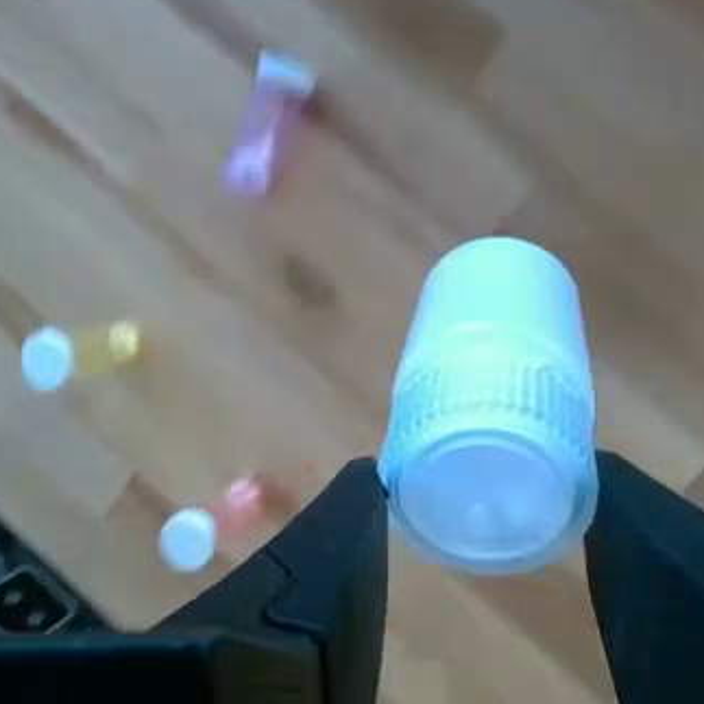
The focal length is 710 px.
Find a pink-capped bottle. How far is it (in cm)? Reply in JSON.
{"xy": [282, 92], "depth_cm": 32.8}
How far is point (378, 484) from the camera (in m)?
0.095
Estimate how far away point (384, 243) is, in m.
0.344
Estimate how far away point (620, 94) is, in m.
0.304
